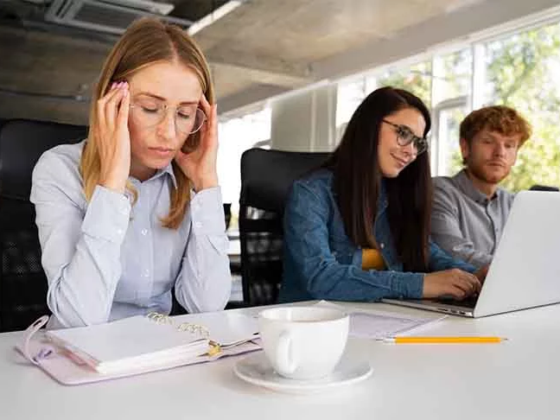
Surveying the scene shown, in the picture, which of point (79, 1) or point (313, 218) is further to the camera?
point (79, 1)

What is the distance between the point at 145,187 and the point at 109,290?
1.01ft

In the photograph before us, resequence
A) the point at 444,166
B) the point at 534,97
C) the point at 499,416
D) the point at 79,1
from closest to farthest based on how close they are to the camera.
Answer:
the point at 499,416
the point at 79,1
the point at 534,97
the point at 444,166

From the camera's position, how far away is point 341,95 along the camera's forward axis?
7.45 meters

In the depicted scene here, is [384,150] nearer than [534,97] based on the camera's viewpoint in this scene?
Yes

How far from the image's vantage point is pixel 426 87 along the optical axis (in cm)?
649

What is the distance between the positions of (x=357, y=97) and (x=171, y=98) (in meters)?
6.13

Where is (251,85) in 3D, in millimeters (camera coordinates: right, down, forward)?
(-363, -1618, 7664)

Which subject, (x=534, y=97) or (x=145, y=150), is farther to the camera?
(x=534, y=97)

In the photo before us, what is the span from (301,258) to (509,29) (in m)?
4.58

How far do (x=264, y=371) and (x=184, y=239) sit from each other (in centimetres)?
63

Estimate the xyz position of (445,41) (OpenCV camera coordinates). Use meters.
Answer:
(1.62, -1.64, 5.76)

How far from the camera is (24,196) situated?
1.36 m

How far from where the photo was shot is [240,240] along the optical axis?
181 cm

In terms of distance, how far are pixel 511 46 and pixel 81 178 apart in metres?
5.27

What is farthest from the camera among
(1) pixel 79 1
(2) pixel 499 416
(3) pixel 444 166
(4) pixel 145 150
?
(3) pixel 444 166

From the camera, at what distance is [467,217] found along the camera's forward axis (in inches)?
84.3

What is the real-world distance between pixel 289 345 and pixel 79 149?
78 centimetres

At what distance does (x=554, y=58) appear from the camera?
16.8ft

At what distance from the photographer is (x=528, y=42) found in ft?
17.3

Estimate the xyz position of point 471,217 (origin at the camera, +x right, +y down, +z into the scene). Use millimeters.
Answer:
(700, 27, 2155)

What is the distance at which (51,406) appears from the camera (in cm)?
57

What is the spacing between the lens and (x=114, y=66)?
1.16m
